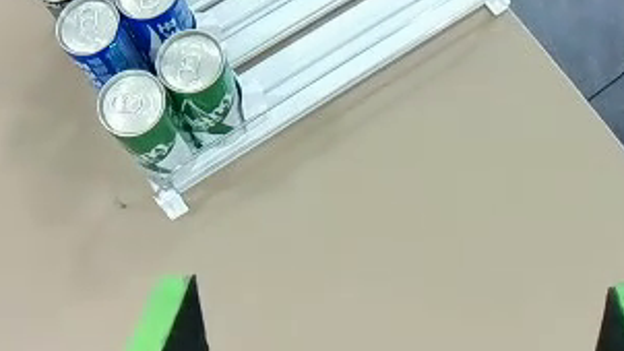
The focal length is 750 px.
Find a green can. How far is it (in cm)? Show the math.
Location: (195, 71)
Edge pixels: (172, 98), (231, 69)
Size in pixels = √((231 - 172)² + (98 - 69)²) = 66 px
Physical size ≈ 4.9 cm
Distance from the camera = focal length × physical size / size in pixels = 750 × 4.9 / 66 = 55.7 cm
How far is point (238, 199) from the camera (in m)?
0.643
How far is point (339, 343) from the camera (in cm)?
60.1
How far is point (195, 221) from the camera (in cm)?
63.3
